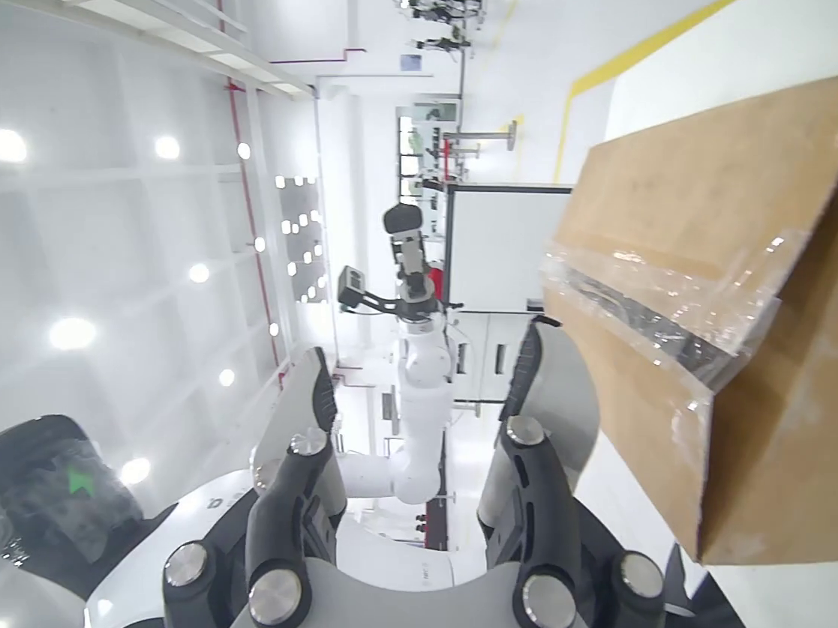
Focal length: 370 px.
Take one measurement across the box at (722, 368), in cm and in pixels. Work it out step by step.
Real size ≈ 25.4 cm
Edge pixels: (722, 106), (722, 563)
Size in pixels = 563 − 106 = 457 px
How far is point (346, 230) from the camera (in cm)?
612.0
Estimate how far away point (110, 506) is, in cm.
47.0
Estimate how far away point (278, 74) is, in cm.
482.8
